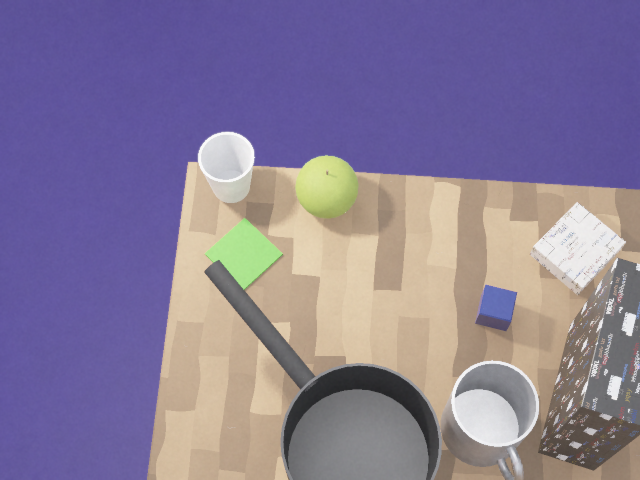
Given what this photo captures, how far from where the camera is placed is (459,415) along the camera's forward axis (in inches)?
48.07

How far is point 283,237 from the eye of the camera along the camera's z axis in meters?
1.31

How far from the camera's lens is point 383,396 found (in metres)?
1.23

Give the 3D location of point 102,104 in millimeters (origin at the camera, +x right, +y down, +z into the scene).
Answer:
(-485, -302, 2368)

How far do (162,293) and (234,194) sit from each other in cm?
94.0

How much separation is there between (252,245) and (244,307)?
0.16 meters

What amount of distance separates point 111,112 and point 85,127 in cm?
6.6

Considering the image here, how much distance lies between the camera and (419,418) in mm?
1199

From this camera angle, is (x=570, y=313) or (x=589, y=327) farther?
(x=570, y=313)

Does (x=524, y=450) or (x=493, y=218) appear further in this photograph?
(x=493, y=218)

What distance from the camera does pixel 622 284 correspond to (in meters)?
1.05

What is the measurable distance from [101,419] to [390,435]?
1.03 metres

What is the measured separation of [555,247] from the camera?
1.28 meters

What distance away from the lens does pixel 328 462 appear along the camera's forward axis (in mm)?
1200

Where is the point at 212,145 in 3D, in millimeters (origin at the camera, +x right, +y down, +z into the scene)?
(-130, -114, 1283)

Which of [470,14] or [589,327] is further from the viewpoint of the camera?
[470,14]

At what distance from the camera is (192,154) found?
7.612ft
